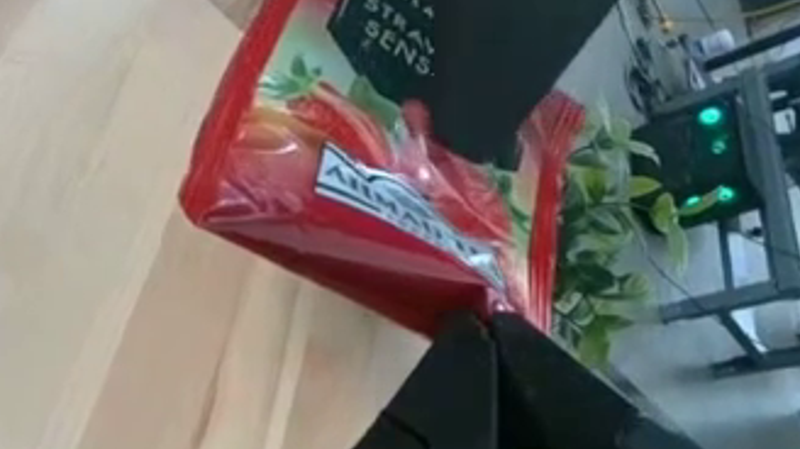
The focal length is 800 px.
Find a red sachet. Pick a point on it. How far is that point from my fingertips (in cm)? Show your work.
Where the fingertips would meet: at (472, 351), depth: about 10.9 cm
Red sachet: at (328, 184), depth: about 11.2 cm
Ahead = object depth - fingertip depth = 11.2 - 10.9 = 0.3 cm
Right of the fingertips: about -2.0 cm
Down from the fingertips: about -2.3 cm
Total distance = sqrt(ahead^2 + right^2 + down^2) = sqrt(0.3^2 + (-2.0)^2 + (-2.3)^2) = 3.1 cm
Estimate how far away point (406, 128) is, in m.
0.13
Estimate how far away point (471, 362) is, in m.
0.09
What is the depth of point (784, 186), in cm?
302.8
